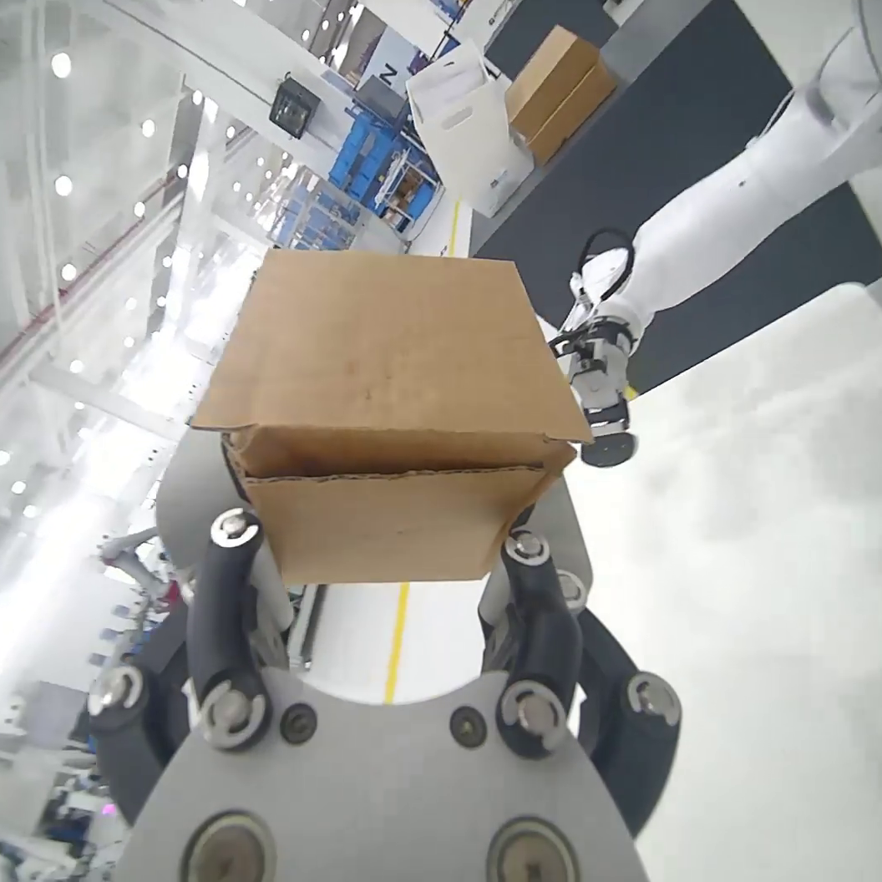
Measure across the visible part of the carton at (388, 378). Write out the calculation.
Real span ≈ 10.6 cm
Edges: (384, 580), (392, 254)
Span in pixels = √((392 − 384)² + (580 − 254)²) = 326 px
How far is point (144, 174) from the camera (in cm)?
687.3
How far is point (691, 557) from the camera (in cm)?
53.6
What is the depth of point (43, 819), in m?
5.132
